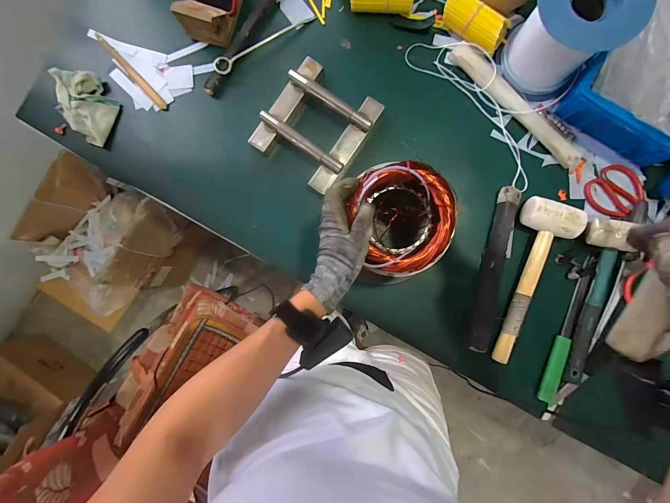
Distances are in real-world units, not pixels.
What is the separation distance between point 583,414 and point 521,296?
0.218 meters

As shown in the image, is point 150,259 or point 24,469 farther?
point 150,259

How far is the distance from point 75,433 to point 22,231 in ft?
2.176

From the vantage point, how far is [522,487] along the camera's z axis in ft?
3.862

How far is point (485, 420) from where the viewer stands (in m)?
1.239

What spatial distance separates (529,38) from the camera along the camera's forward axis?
1.605 ft

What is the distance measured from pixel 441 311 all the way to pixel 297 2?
25.74 inches

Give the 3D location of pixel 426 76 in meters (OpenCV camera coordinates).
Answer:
(0.177, -0.336, 0.565)

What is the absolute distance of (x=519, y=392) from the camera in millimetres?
529

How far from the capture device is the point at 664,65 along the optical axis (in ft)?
1.374

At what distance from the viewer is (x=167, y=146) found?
592 mm

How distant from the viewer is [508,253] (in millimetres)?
534

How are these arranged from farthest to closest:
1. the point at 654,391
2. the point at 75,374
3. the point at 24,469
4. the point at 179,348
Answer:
the point at 75,374, the point at 179,348, the point at 24,469, the point at 654,391

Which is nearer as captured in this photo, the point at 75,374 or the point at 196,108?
the point at 196,108

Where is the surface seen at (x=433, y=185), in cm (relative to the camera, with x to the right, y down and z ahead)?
(12.6, -8.4, 37.7)

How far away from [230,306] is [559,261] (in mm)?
772

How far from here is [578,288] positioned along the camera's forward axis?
1.703 ft

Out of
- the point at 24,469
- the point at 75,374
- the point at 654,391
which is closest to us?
the point at 654,391

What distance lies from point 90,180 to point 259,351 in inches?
43.50

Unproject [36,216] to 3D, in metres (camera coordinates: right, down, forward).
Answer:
(-0.932, -0.110, 0.916)

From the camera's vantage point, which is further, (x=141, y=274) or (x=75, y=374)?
(x=75, y=374)

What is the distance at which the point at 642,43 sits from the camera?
1.376ft

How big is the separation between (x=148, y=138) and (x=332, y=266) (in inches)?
20.13
